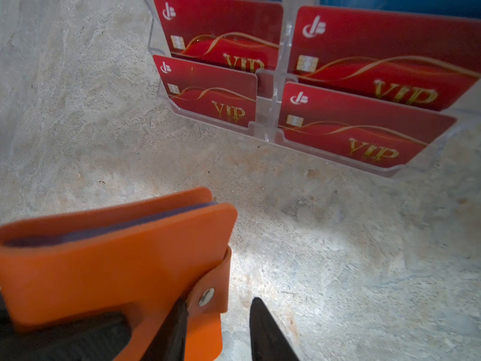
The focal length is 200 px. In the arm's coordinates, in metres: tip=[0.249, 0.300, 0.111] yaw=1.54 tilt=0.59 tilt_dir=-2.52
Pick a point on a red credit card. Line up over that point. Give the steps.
Red credit card: at (371, 131)
Going straight down, the gripper lands at: (218, 302)
Error right in the image: about 0.079 m
Error up in the image: about 0.086 m
Image right, in the arm's axes = (cos(yaw), sin(yaw)) = (cos(1.54), sin(1.54)) = (0.031, 1.000)
Image up, in the arm's axes = (-sin(yaw), cos(yaw)) = (-1.000, 0.031)
Move = error right * image right + error up * image up = 0.079 * (0.031, 1.000) + 0.086 * (-1.000, 0.031) = (-0.084, 0.082) m
New position = tip + move = (0.249, 0.300) + (-0.084, 0.082) = (0.165, 0.382) m
Length of the move = sqrt((-0.084)^2 + 0.082^2) = 0.117 m
Already lined up (within 0.02 m)? 0.117 >= 0.02, so no
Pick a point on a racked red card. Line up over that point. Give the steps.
Racked red card: at (210, 91)
Going straight down, the gripper lands at: (218, 302)
Error right in the image: about -0.026 m
Error up in the image: about 0.125 m
Image right, in the arm's axes = (cos(yaw), sin(yaw)) = (cos(1.54), sin(1.54)) = (0.031, 1.000)
Image up, in the arm's axes = (-sin(yaw), cos(yaw)) = (-1.000, 0.031)
Move = error right * image right + error up * image up = -0.026 * (0.031, 1.000) + 0.125 * (-1.000, 0.031) = (-0.126, -0.022) m
New position = tip + move = (0.249, 0.300) + (-0.126, -0.022) = (0.123, 0.278) m
Length of the move = sqrt((-0.126)^2 + (-0.022)^2) = 0.128 m
Already lined up (within 0.02 m)? 0.128 >= 0.02, so no
